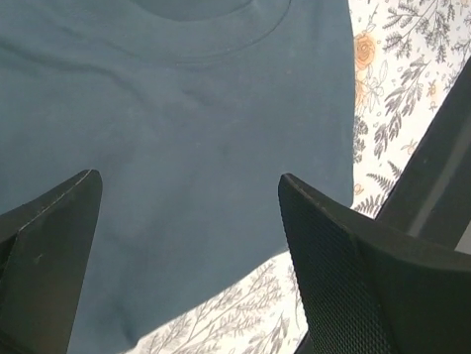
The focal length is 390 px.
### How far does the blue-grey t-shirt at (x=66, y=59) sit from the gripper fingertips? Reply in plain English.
I'd put it at 15.1 centimetres.

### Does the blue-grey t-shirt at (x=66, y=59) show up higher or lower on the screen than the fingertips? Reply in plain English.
The blue-grey t-shirt at (x=66, y=59) is higher in the shot.

